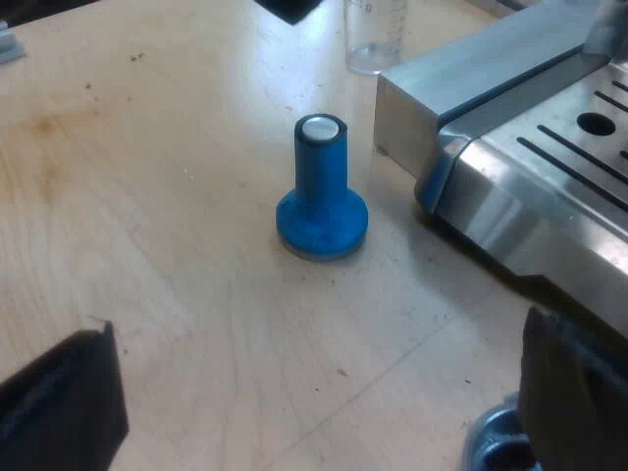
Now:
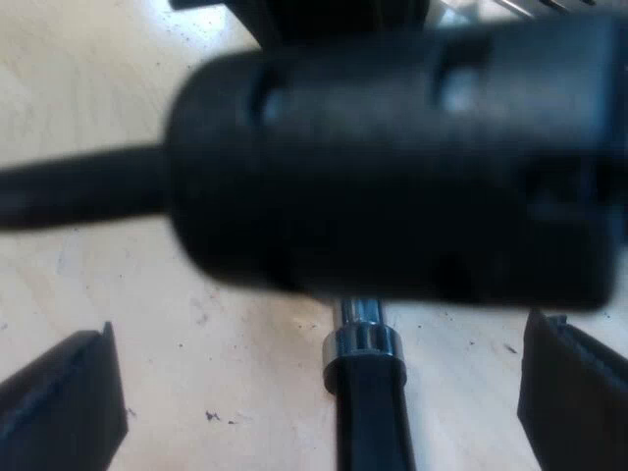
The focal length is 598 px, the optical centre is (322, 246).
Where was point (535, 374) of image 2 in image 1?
on the gripper
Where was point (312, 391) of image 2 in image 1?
out of view
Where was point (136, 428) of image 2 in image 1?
out of view
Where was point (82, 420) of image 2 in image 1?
out of view
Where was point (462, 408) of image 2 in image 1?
out of view
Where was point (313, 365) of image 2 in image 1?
out of view
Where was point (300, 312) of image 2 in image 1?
out of view
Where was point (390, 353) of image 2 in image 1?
out of view
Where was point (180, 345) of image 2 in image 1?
out of view
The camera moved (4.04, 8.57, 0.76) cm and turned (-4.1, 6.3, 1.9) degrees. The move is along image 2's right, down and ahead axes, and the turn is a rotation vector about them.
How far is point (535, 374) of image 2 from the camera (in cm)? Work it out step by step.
Same point in image 1: it moves with the camera, so can't triangulate
Estimated depth ~ 10.6 cm
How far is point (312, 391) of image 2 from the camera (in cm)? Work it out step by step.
Same point in image 1: out of view, so can't triangulate
Estimated depth ~ 19.9 cm
